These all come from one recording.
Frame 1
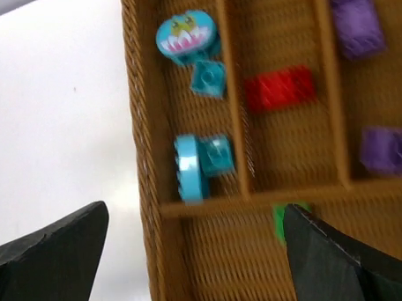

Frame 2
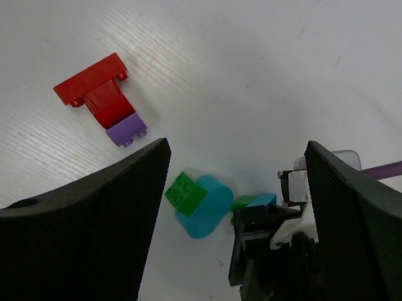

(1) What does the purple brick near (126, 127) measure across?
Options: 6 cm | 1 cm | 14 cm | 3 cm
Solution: 3 cm
